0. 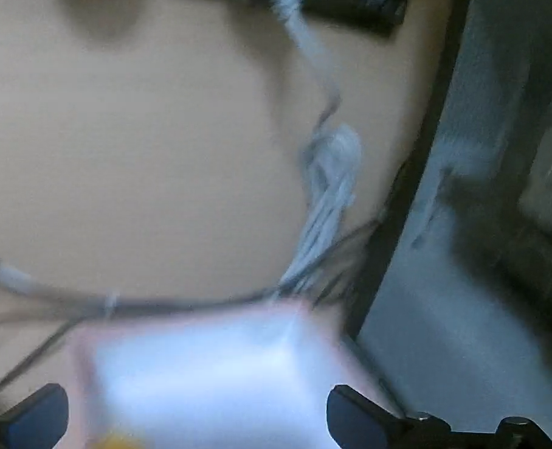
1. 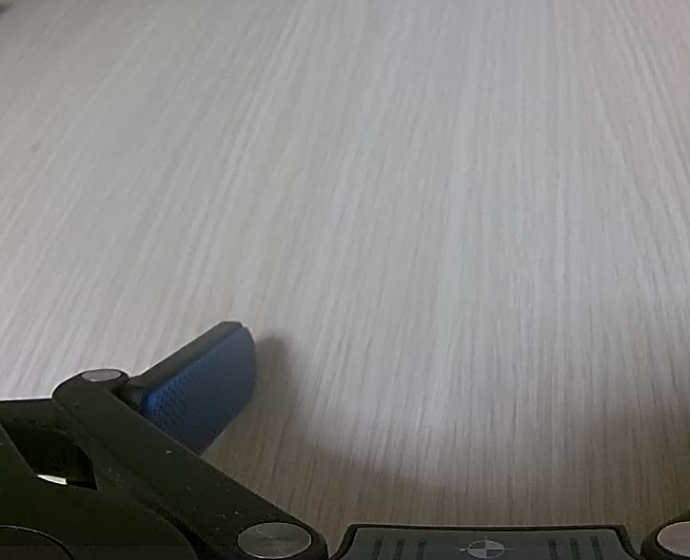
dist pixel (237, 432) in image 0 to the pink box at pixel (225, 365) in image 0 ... 6.5 cm
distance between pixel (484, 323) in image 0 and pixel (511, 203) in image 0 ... 9.1 cm
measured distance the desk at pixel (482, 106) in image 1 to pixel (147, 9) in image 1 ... 16.5 cm
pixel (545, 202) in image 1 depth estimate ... 18.5 cm
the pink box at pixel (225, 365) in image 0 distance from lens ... 36.7 cm
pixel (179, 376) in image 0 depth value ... 34.7 cm
